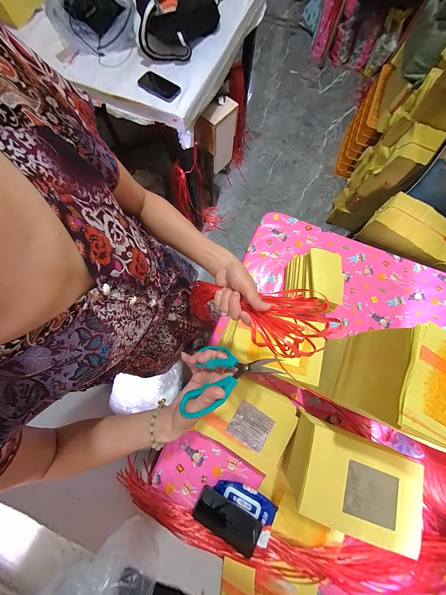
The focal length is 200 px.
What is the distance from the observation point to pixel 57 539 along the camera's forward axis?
1.340 feet

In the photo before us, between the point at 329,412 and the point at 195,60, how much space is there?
1.361 m

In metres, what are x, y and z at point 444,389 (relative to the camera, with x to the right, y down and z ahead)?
(0.338, 0.140, 0.308)

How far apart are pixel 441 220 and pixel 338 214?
60.0 cm

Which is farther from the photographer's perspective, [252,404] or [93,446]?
[252,404]

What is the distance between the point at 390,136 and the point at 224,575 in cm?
194.7

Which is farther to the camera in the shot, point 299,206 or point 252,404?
point 299,206

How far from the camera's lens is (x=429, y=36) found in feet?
2.958

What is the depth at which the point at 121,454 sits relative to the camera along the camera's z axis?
30.5cm

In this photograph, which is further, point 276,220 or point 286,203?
point 286,203

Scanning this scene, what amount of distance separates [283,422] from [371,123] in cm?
190.6

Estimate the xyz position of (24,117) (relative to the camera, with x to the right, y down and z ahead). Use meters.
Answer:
(-0.154, -0.140, 0.157)

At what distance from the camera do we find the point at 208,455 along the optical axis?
1.851 ft

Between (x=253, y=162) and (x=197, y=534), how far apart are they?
2.117 metres

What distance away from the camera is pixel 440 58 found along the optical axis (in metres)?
0.877

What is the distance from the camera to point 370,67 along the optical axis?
5.463ft

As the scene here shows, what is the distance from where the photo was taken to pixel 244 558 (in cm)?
49.3

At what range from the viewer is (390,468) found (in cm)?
41.0

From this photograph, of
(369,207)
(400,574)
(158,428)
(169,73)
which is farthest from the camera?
(369,207)

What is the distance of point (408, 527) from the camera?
15.07 inches

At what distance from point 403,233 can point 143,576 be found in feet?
4.451

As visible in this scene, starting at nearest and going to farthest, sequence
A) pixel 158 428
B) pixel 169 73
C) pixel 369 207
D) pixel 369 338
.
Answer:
pixel 158 428 → pixel 369 338 → pixel 169 73 → pixel 369 207

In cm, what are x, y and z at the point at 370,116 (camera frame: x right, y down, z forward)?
(101.6, -124.6, 138.6)
